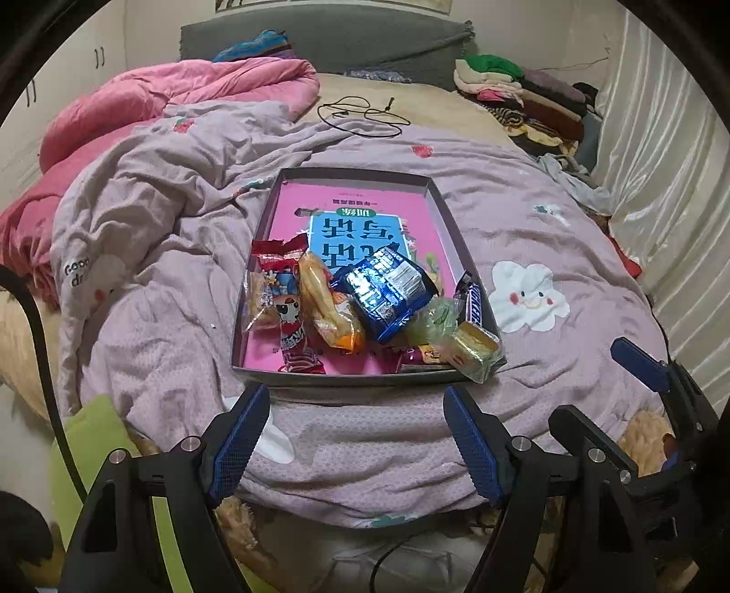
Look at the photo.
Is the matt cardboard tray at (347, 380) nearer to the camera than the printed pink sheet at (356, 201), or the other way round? The matt cardboard tray.
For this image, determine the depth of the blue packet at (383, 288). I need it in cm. 20.6cm.
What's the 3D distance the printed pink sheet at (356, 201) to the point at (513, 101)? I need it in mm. 1652mm.
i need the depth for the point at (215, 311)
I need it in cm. 24.1cm.
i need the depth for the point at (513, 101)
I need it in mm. 1147mm.
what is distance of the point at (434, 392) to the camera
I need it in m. 0.226m.
